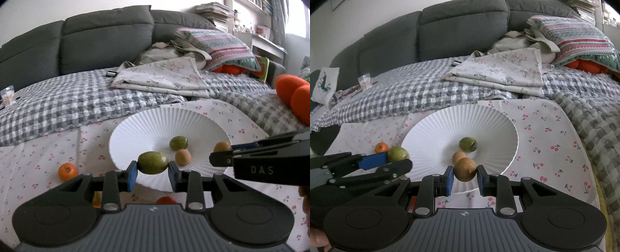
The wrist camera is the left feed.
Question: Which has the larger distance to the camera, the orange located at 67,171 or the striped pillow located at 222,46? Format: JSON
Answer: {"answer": "striped pillow"}

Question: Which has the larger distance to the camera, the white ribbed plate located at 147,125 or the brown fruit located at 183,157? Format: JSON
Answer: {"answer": "white ribbed plate"}

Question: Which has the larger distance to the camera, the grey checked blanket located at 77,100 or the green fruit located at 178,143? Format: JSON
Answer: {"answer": "grey checked blanket"}

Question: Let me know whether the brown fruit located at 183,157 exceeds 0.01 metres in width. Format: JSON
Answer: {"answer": true}

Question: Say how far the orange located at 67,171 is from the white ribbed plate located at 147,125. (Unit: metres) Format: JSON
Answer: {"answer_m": 0.184}

